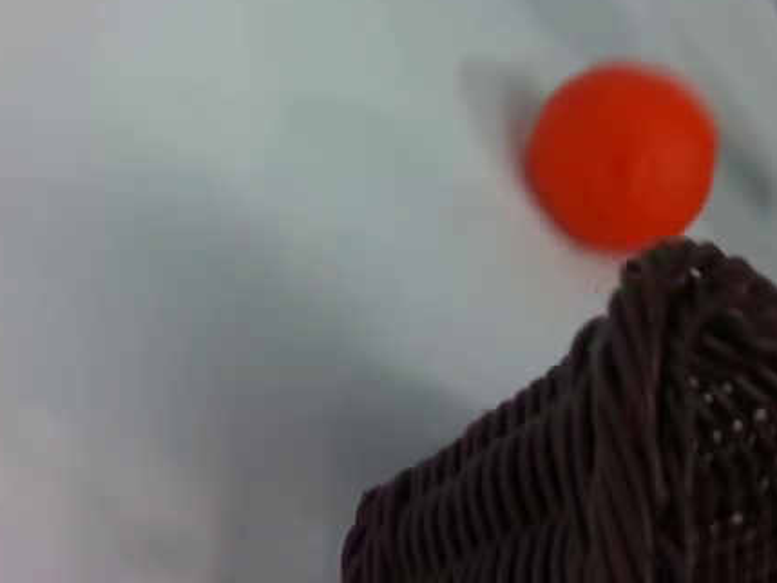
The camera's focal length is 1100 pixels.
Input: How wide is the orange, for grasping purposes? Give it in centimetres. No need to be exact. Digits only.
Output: 8
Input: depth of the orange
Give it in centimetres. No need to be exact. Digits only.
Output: 45
